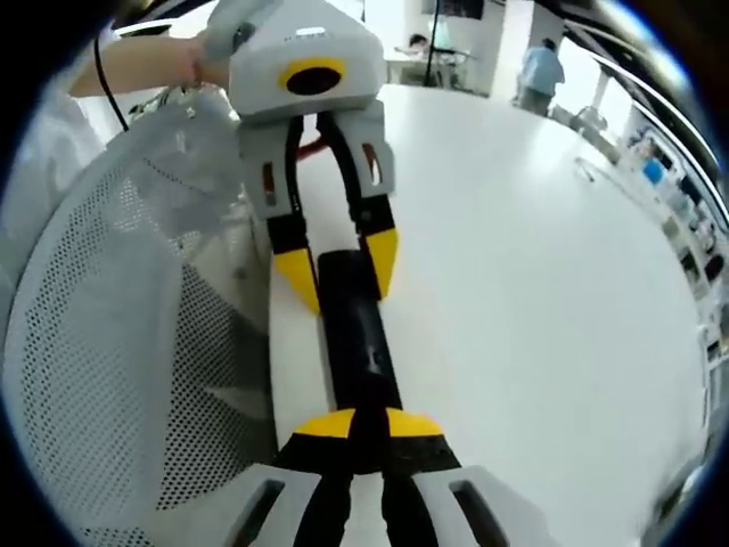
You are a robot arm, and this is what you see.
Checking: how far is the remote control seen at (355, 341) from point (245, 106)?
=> 15.2 cm.
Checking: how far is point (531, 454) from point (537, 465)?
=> 1.4 cm.
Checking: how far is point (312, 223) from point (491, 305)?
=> 17.8 cm.
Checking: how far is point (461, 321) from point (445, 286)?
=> 3.2 cm.
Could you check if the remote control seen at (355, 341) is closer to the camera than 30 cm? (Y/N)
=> Y.
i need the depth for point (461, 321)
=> 17.4 cm.
